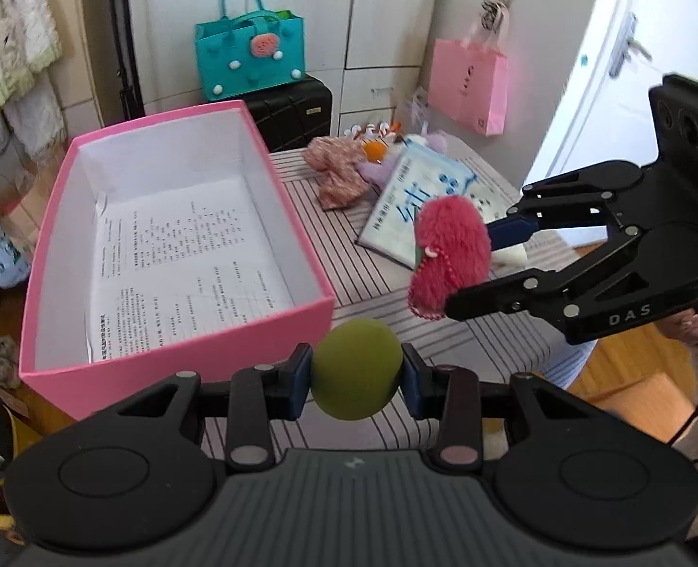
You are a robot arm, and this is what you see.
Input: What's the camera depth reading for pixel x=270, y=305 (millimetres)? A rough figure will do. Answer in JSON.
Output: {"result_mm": 315}
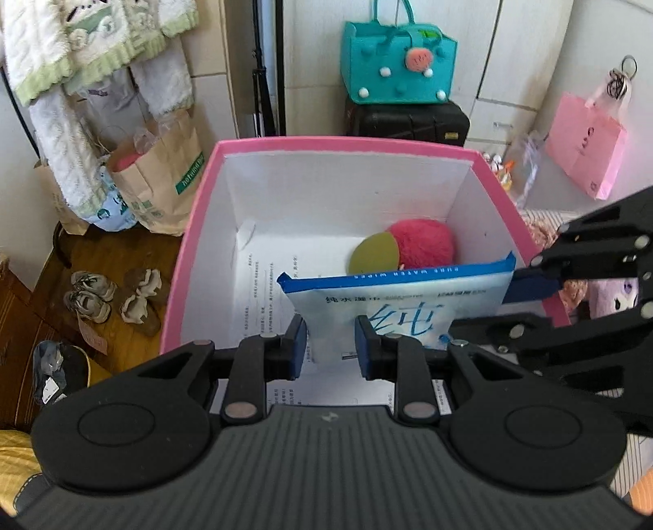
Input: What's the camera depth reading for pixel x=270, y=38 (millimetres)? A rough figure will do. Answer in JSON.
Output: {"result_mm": 859}
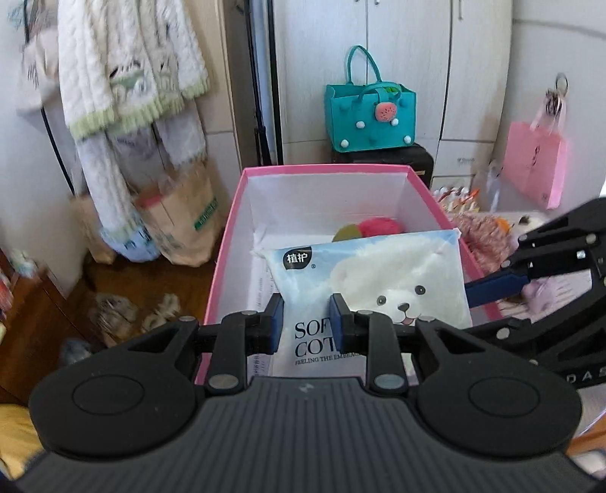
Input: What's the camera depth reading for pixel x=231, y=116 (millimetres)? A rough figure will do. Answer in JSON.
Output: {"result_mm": 1060}
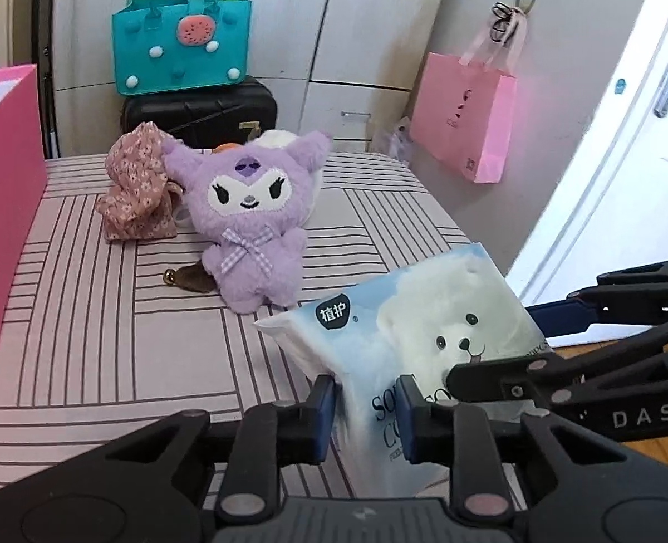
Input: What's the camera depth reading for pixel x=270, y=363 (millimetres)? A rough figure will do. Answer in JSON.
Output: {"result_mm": 227}
